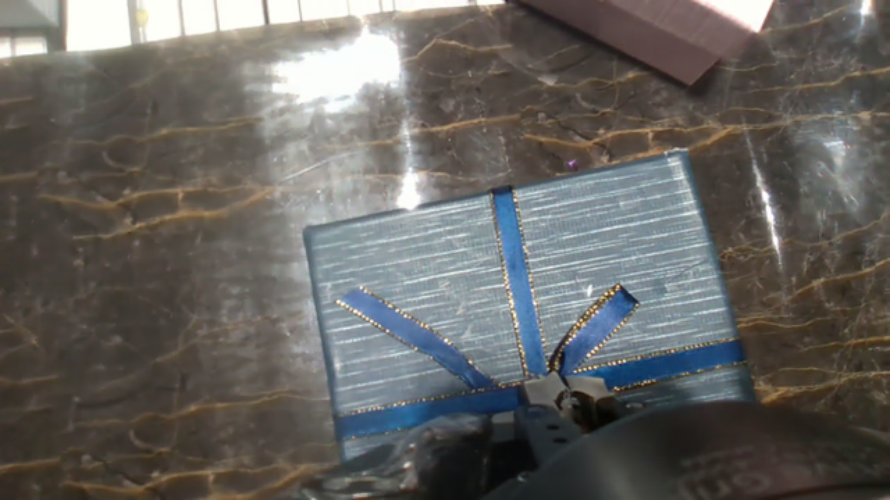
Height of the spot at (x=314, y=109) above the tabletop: 0 centimeters
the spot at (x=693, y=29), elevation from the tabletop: 5 centimeters
